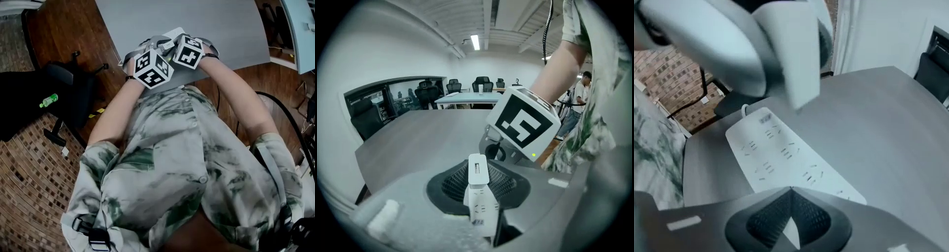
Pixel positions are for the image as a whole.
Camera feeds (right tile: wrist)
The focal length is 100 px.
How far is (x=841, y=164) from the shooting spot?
0.134 meters

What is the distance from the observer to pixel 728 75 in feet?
0.312

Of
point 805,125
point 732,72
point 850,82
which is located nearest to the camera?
point 732,72

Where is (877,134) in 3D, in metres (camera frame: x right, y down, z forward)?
(0.164, 0.012, 0.161)

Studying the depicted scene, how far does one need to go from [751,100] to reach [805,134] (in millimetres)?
744

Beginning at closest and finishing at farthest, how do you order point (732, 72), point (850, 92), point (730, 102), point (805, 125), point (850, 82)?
point (732, 72) → point (805, 125) → point (850, 92) → point (850, 82) → point (730, 102)

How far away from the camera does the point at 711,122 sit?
1.293 meters

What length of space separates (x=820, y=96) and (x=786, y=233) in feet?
0.845

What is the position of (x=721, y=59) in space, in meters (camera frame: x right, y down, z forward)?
(-0.079, -0.078, 0.096)

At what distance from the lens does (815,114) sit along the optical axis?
0.655 ft

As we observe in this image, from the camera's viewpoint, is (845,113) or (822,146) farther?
(845,113)

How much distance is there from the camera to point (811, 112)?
204 mm

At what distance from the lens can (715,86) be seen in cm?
106.6

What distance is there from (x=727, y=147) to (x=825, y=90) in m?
0.252

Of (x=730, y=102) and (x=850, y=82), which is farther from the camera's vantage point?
(x=730, y=102)

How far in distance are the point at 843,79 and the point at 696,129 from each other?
6.004 feet

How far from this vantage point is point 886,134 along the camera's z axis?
161 millimetres

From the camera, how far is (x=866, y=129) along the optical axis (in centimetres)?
17.0

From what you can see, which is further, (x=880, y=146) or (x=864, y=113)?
(x=864, y=113)

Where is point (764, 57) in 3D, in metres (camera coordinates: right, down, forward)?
(-0.027, -0.070, 0.095)

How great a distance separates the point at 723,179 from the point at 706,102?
4.744ft

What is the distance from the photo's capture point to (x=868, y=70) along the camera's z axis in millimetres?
365

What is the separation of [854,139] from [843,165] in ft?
0.180
